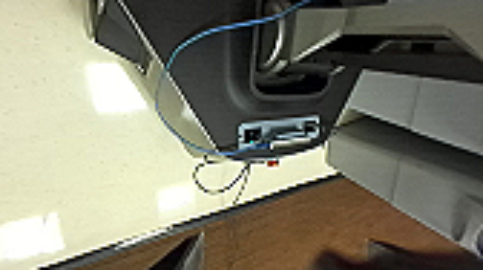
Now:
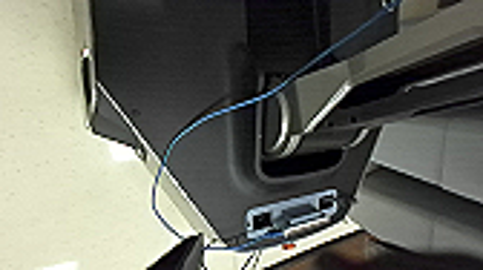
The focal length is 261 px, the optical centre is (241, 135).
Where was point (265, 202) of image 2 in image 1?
[257, 118]
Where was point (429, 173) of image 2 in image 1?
[402, 118]
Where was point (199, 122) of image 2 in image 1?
[200, 35]
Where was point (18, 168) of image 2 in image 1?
[16, 84]
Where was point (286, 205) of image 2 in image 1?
[274, 124]
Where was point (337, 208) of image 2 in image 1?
[319, 133]
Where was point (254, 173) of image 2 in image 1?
[248, 89]
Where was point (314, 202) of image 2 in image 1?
[299, 125]
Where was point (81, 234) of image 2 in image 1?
[80, 154]
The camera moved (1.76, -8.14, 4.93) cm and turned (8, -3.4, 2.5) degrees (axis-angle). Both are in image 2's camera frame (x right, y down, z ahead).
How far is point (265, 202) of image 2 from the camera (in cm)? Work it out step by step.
Match in image 1: (257, 118)
Lens distortion: small
Without the rotation = (257, 118) rotated by (-8, 3.4, -2.5) degrees = (273, 153)
Parallax in y = 153 - 202 = -49 px
Pixels from centre = 153 - 135 = 18 px
Depth = (focal length × move down - pixels from centre × move ahead) / parallax = (261 × (-8.14) - 18 × 4.93) / (-49) = (-2124.54 - 88.74) / (-49) = -2213.28 / (-49) = 45.2 cm
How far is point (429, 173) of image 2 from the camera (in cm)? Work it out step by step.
Match in image 1: (402, 118)
Lens distortion: small
Without the rotation = (402, 118) rotated by (-8, 3.4, -2.5) degrees = (424, 147)
Parallax in y = 147 - 173 = -26 px
Pixels from centre = 147 - 135 = 12 px
Depth = (focal length × move down - pixels from centre × move ahead) / parallax = (261 × (-8.14) - 12 × 4.93) / (-26) = (-2124.54 - 59.16) / (-26) = -2183.7 / (-26) = 84.0 cm
